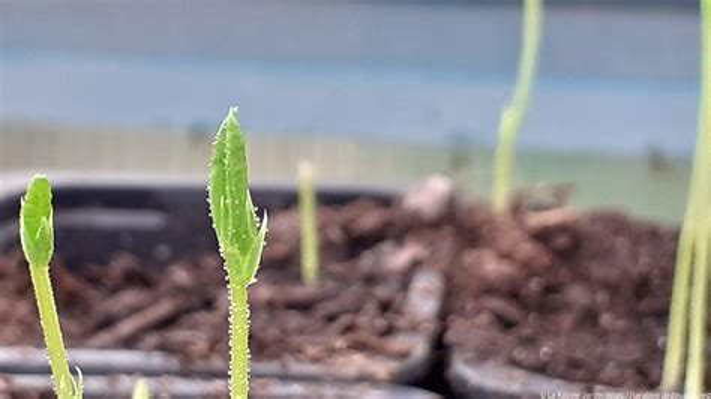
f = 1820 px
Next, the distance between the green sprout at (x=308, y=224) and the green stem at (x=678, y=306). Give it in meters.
Just about 0.067 meters.
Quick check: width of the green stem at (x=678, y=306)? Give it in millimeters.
Probably around 2 millimeters.
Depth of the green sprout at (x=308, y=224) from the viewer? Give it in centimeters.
Its depth is about 26.9 centimeters.
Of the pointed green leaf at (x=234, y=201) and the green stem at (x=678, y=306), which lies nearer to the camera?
The pointed green leaf is closest.
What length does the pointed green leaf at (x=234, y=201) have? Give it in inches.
I'd guess 0.6 inches.
